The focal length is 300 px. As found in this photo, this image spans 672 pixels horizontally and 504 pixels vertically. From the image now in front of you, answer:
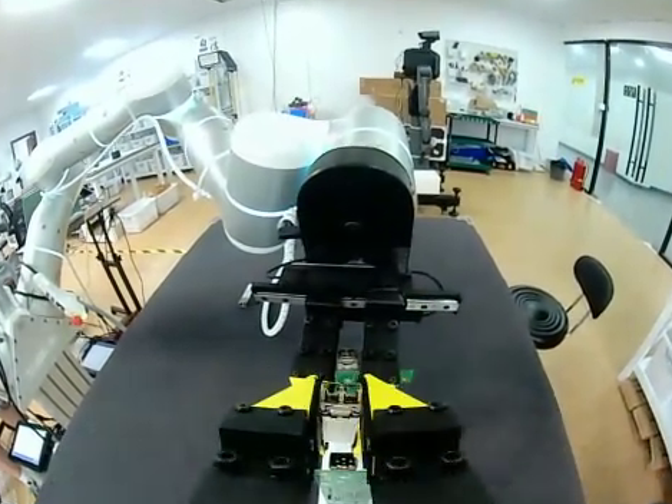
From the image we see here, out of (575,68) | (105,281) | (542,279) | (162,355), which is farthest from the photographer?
(575,68)

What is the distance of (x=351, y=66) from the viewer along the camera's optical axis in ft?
10.609

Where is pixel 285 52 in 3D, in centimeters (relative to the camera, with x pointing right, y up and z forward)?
(-65.4, 250.8, 315.4)

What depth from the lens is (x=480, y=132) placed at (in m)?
3.532

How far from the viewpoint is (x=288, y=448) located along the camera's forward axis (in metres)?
0.067

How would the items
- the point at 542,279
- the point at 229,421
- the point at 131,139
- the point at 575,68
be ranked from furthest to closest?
the point at 131,139 → the point at 575,68 → the point at 542,279 → the point at 229,421

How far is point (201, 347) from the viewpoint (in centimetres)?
41.3

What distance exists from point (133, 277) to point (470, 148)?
3.837m

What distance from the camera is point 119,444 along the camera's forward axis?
256 millimetres

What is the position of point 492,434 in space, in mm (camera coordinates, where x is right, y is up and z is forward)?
(177, -207, 265)

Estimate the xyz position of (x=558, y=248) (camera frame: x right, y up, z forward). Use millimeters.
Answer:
(1726, 55, 1903)

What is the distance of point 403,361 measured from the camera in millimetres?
376

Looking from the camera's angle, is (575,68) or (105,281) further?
(575,68)

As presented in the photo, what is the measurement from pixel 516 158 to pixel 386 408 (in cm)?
446.8

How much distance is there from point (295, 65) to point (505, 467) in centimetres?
402.7

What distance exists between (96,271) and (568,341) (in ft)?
11.427

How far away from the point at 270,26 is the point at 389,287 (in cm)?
410.5

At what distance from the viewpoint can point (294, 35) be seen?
3033 mm

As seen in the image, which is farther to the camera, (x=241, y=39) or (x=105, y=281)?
(x=241, y=39)

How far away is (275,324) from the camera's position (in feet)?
1.466

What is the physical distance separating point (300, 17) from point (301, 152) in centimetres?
386.3

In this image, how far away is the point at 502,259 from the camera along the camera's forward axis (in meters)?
1.833

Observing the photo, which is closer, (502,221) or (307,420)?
(307,420)
